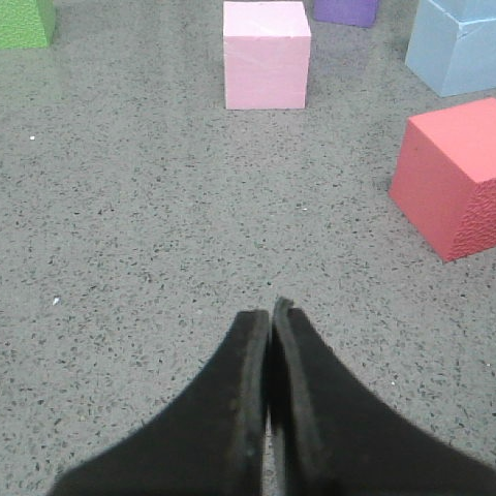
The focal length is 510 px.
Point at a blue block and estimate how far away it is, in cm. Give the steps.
Location: (458, 56)
Opposite edges: (457, 94), (469, 20)
Size in pixels = √((469 − 457)² + (94 − 20)²) = 75 px
Real size ≈ 6.0 cm
Distance from the camera = focal length × real size / size in pixels = 510 × 6.0 / 75 = 40.8 cm
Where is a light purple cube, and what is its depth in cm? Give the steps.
Location: (267, 36)
Opposite edges: (224, 55), (309, 55)
Size in pixels = 309 − 224 = 85 px
Real size ≈ 6.1 cm
Distance from the camera = focal length × real size / size in pixels = 510 × 6.1 / 85 = 36.6 cm
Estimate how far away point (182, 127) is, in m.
0.378
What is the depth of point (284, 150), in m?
0.361
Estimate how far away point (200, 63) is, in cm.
44.7
